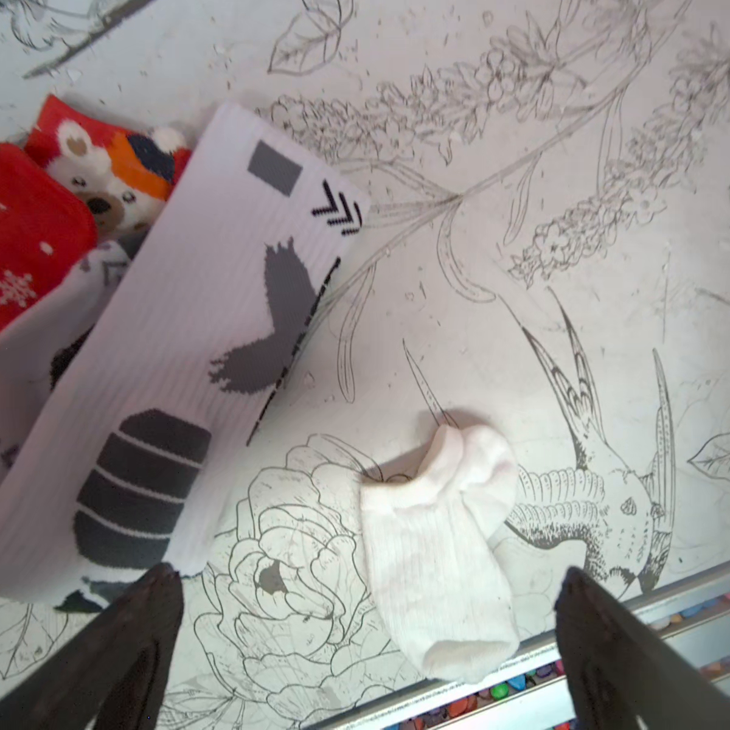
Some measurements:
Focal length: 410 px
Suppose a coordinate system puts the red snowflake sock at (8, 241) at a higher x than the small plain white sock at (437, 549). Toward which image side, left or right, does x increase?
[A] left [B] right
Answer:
[A]
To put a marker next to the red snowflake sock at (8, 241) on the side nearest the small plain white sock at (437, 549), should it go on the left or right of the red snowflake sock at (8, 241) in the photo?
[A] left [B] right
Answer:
[B]
